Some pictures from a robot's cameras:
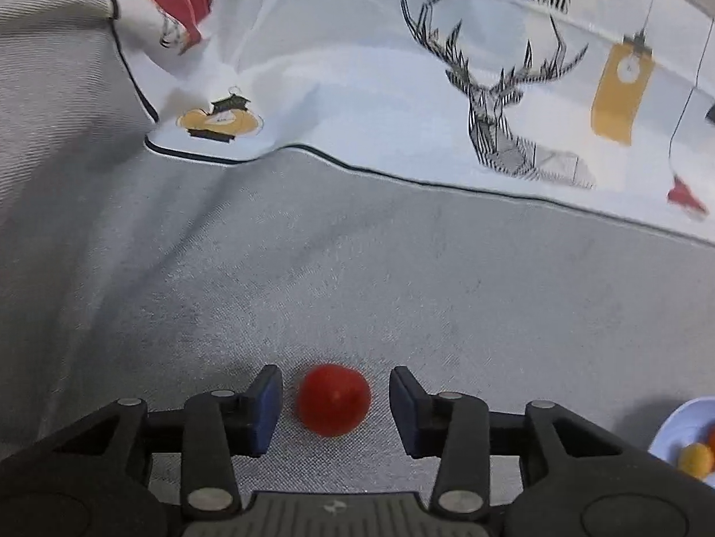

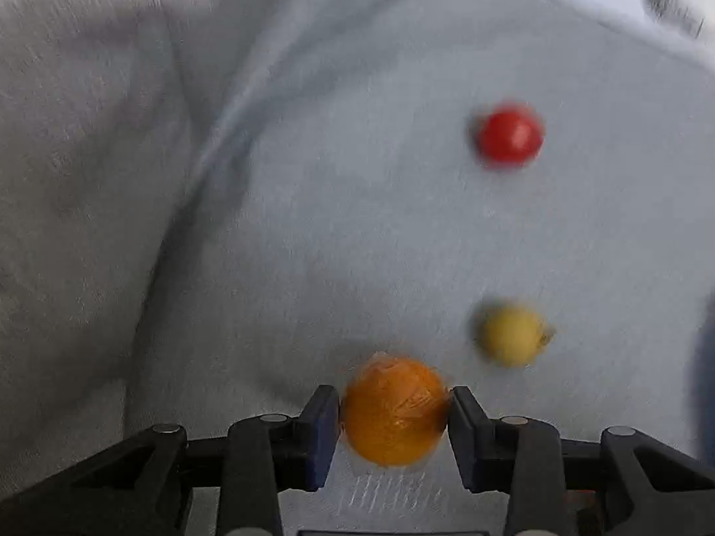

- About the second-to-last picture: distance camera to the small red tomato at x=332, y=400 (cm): 17
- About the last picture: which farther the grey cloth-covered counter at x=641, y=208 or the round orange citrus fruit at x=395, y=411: grey cloth-covered counter
